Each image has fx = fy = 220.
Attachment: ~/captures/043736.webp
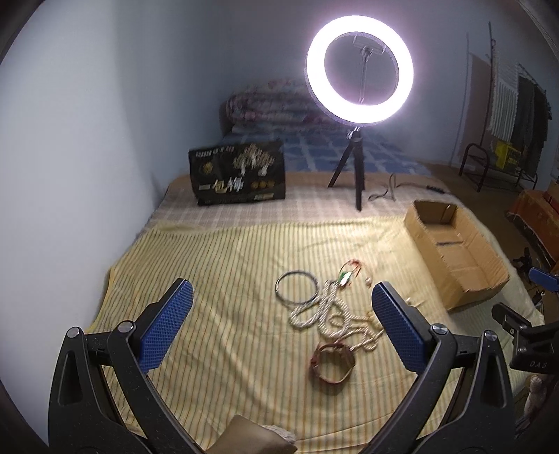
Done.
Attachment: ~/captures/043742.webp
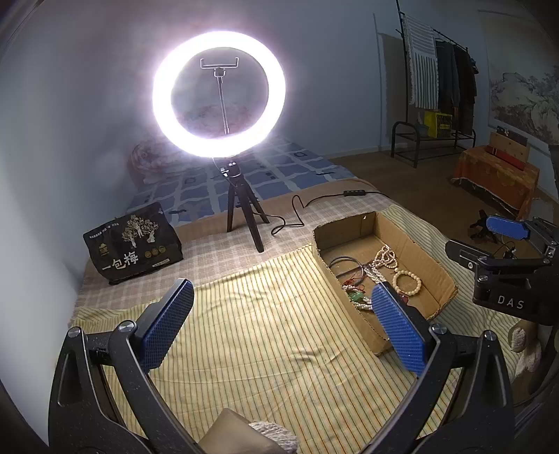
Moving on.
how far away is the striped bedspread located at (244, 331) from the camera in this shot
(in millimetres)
314 mm

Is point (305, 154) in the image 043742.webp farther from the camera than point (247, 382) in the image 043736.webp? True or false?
true

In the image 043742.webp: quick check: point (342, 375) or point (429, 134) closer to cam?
point (342, 375)

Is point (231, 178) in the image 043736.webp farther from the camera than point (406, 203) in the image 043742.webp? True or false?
false

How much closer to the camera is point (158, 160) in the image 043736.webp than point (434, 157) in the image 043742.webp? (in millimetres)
1278 mm

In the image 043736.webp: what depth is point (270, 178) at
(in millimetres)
523 mm

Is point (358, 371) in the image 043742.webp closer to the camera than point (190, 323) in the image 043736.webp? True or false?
true

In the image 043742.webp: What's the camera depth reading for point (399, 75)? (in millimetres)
1639 mm

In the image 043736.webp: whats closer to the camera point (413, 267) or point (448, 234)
point (413, 267)

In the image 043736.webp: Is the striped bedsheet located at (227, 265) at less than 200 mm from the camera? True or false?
false

